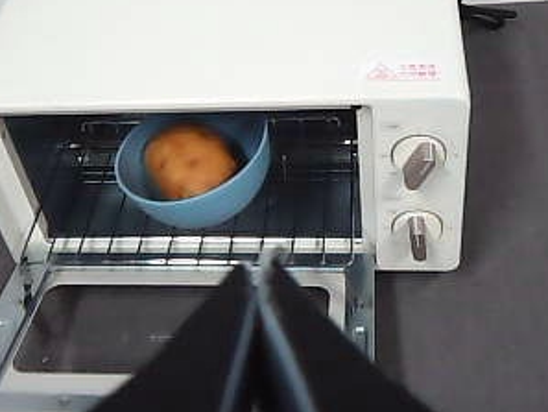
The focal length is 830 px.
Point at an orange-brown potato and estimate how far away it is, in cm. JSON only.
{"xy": [192, 157], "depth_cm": 60.2}
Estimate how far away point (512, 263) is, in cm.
67.6
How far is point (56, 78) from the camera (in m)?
0.582
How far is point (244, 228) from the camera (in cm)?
68.1
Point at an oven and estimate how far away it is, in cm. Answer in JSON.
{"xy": [229, 13], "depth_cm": 62.2}
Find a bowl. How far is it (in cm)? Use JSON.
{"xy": [196, 218], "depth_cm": 62.4}
